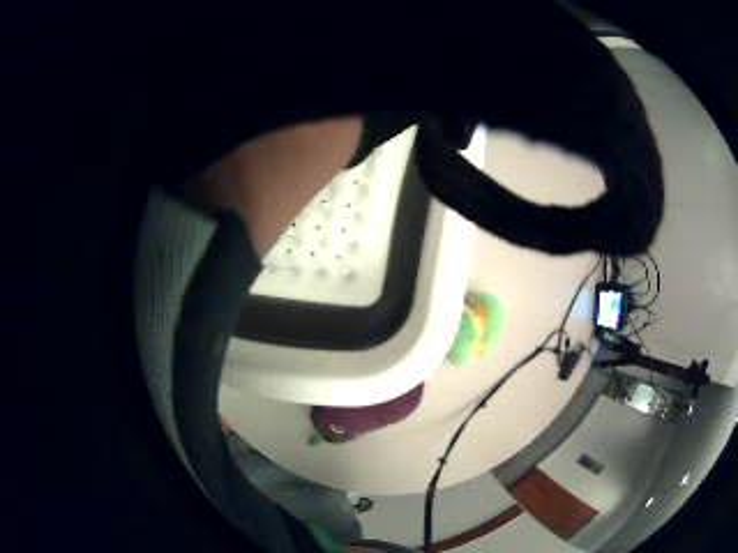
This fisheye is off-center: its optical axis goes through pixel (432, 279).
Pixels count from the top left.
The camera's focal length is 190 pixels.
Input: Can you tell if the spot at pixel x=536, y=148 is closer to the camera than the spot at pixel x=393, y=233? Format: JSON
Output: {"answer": false}
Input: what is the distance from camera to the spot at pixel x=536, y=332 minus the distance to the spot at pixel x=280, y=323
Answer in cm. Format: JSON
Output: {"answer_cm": 18.3}
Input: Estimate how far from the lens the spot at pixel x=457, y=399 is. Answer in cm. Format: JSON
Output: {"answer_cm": 24.9}
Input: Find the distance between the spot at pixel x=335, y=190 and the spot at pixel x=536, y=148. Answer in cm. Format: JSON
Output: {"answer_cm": 34.6}
